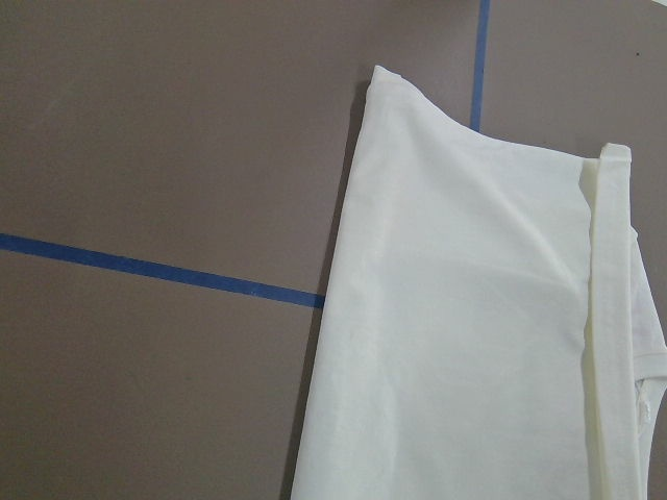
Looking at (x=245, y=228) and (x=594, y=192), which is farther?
(x=594, y=192)

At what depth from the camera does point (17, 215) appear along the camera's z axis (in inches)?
12.32

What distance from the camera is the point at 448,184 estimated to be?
0.410 meters

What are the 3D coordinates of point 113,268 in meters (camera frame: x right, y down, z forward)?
(-0.147, 0.010, 0.322)

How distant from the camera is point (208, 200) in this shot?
0.350m

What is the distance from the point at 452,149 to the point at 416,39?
4.22 inches

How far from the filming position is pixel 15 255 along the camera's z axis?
0.307 meters

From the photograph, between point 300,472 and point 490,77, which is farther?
point 490,77

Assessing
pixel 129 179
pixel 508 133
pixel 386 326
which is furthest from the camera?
pixel 508 133

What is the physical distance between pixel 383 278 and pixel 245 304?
0.346 feet

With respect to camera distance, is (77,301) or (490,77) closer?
(77,301)

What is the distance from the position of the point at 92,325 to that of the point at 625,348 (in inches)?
16.63

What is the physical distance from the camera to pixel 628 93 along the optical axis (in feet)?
1.632

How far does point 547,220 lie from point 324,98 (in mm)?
224

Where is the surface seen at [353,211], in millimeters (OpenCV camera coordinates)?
(15, -32, 378)

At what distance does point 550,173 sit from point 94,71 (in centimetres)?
38.7

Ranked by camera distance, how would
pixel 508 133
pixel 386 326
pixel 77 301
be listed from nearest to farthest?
1. pixel 77 301
2. pixel 386 326
3. pixel 508 133

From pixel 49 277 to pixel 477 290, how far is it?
0.310m

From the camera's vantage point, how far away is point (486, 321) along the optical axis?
1.275 feet

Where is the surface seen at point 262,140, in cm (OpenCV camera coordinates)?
(-5.5, -8.6, 37.1)

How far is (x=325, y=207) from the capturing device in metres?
0.375

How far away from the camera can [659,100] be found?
20.01 inches

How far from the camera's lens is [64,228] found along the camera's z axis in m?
0.319
